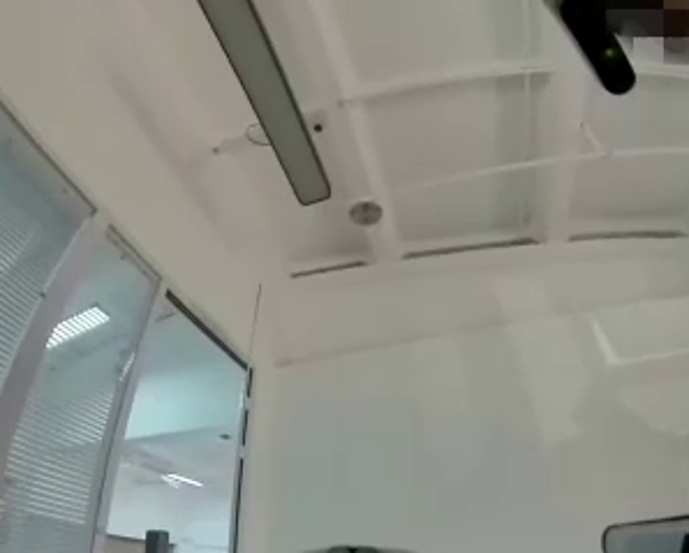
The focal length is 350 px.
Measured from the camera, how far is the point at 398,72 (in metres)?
2.261

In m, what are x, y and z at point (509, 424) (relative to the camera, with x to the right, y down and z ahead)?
(1.015, 0.856, 1.843)

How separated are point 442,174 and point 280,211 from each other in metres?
1.374

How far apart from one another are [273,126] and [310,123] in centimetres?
94.5

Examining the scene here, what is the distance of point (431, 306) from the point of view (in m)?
2.767

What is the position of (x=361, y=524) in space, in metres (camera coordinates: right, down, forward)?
(0.095, 1.424, 1.678)

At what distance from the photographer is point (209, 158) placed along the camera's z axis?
7.847ft

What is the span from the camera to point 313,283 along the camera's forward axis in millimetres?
3345

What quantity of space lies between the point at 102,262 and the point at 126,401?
1.978ft

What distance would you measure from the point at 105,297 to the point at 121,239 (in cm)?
31.5

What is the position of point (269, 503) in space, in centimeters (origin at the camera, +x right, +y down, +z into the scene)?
(-50.9, 143.3, 189.7)

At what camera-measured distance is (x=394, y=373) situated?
2.314 m

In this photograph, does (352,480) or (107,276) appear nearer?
(107,276)

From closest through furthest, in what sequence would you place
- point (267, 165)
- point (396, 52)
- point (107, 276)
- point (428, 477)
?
point (107, 276) < point (428, 477) < point (396, 52) < point (267, 165)

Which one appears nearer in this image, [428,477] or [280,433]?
[428,477]

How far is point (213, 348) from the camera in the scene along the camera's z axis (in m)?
2.012

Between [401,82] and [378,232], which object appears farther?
[378,232]

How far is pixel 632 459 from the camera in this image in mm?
1470

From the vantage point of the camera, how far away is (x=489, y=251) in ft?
9.935

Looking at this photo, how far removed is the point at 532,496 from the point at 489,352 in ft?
3.227

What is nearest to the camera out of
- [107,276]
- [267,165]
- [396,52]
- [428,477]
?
[107,276]

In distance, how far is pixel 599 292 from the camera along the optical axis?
2.414 meters

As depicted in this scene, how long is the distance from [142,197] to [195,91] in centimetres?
101.7
